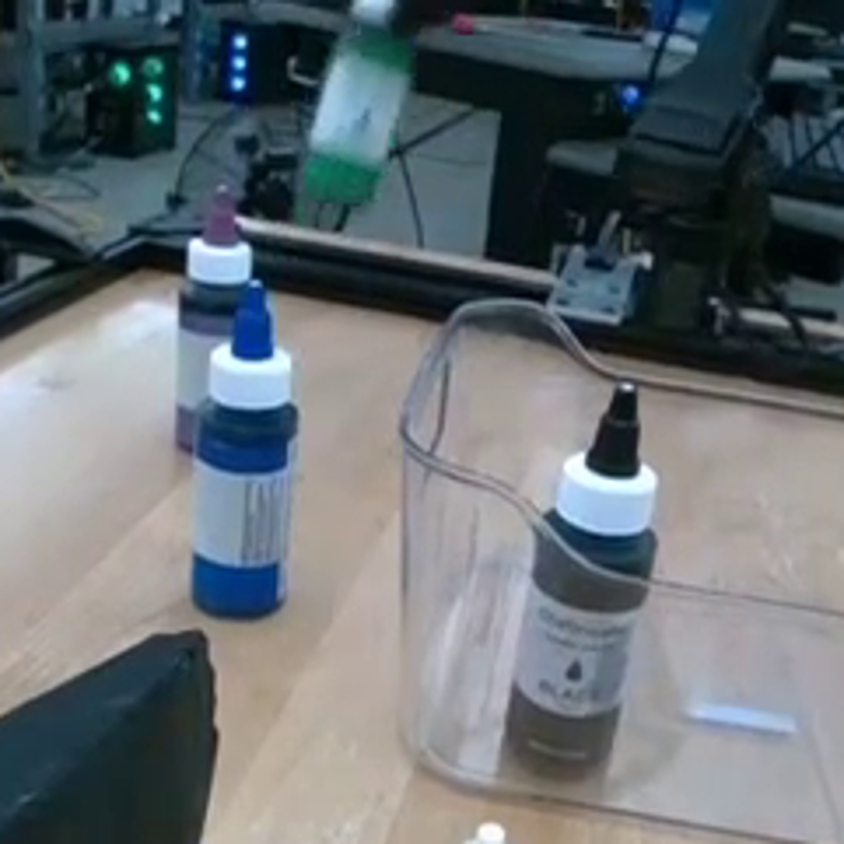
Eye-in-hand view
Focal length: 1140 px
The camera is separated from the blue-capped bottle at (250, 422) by 37.0 centimeters.
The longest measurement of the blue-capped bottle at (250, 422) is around 11.6 centimeters.
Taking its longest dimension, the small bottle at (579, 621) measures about 11.9 centimeters.
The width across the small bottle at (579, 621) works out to 3.2 centimeters.
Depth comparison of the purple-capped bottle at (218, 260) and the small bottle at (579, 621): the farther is the purple-capped bottle.
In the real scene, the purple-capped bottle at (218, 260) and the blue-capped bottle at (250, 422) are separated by 13.5 centimeters, point to point.
